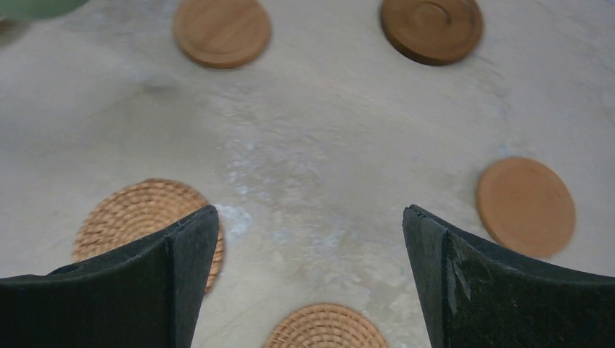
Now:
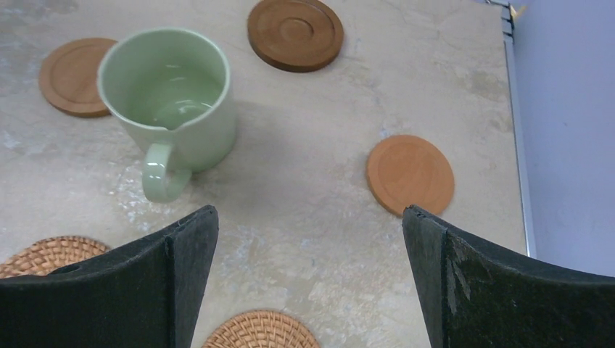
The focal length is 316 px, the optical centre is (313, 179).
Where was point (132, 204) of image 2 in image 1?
[235, 164]
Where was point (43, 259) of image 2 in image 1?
[151, 198]
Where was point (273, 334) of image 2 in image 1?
[348, 334]
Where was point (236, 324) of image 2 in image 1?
[315, 313]
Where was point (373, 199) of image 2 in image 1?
[479, 221]
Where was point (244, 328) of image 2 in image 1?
[322, 319]
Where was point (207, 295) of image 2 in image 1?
[291, 275]
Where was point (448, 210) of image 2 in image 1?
[560, 255]
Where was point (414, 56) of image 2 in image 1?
[556, 72]
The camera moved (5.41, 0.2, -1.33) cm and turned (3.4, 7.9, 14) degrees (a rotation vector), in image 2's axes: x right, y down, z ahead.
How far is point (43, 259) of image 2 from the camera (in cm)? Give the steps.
Match in image 1: (151, 198)
Lens distortion: small
Without the rotation = (151, 198) rotated by (-3.4, -7.9, -14) degrees = (103, 267)
Shift in x = 103 - 43 = 60 px
Pixels from centre = 103 - 313 = -210 px
Depth = (focal length × move right - pixels from centre × move ahead) / shift = (316 × 5.41 - (-210) × (-1.33)) / 60 = (1709.56 - 279.3) / 60 = 1430.26 / 60 = 23.8 cm
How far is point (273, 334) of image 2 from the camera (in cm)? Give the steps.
Match in image 1: (348, 334)
Lens distortion: small
Without the rotation = (348, 334) rotated by (-3.4, -7.9, -14) degrees = (344, 347)
Shift in x = 344 - 273 = 71 px
Pixels from centre = 344 - 313 = 31 px
Depth = (focal length × move right - pixels from centre × move ahead) / shift = (316 × 5.41 - 31 × (-1.33)) / 71 = (1709.56 - (-41.23)) / 71 = 1750.79 / 71 = 24.7 cm
